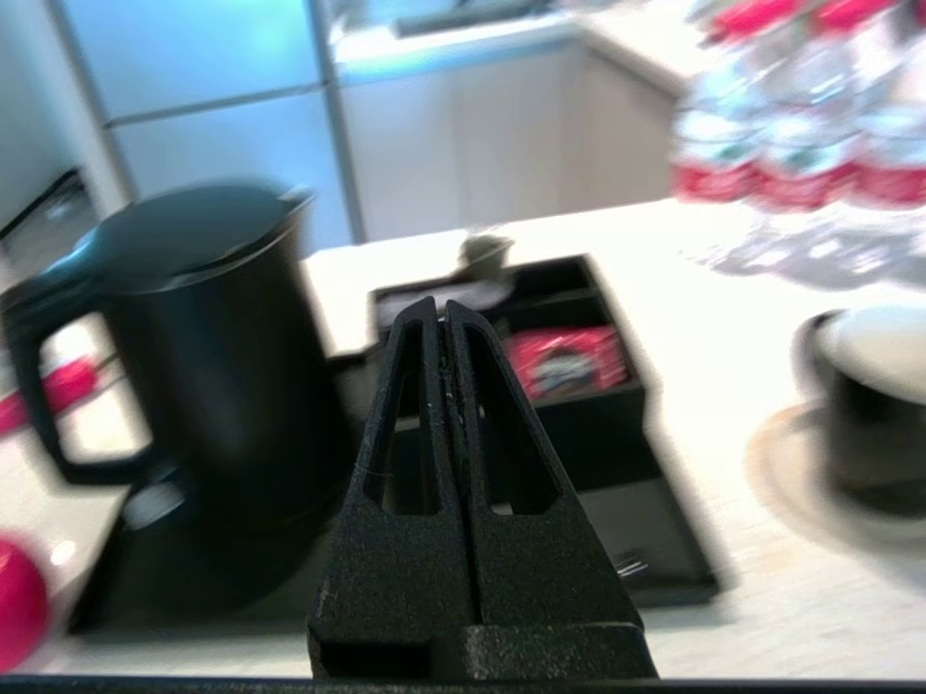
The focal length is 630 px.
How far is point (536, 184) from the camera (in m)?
1.94
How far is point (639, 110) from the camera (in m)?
1.34
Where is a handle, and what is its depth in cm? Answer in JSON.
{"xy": [49, 300], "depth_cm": 30.6}
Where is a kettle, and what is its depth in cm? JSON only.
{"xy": [181, 268], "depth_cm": 30.2}
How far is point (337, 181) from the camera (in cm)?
189.9
